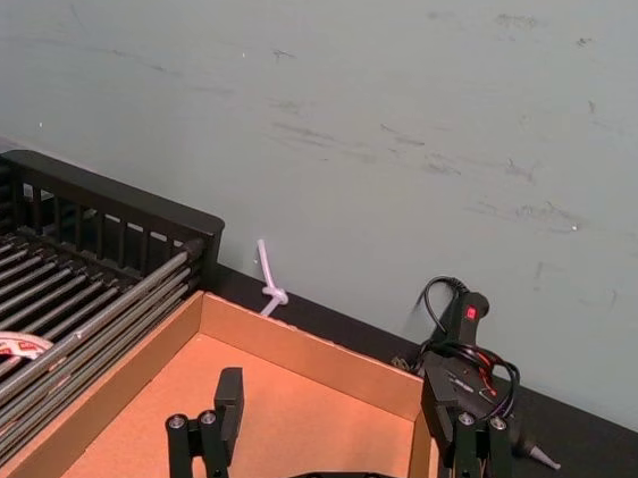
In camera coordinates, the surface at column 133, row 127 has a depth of 461 millimeters.
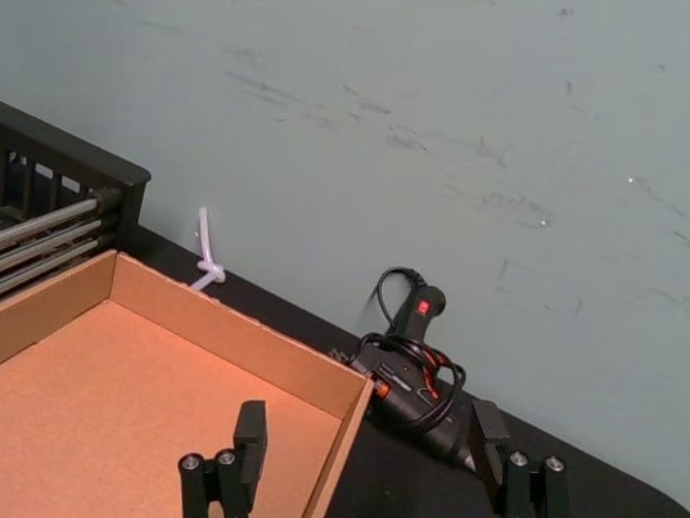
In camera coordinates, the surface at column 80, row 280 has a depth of 323 millimeters.
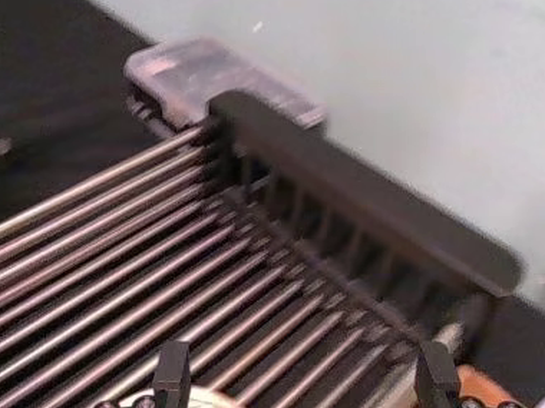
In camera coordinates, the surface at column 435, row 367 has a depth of 168 millimeters.
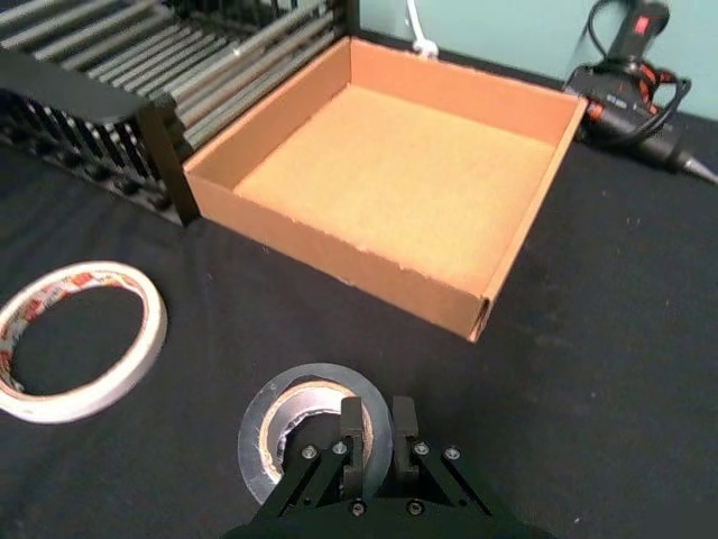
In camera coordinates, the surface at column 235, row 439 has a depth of 206 millimeters.
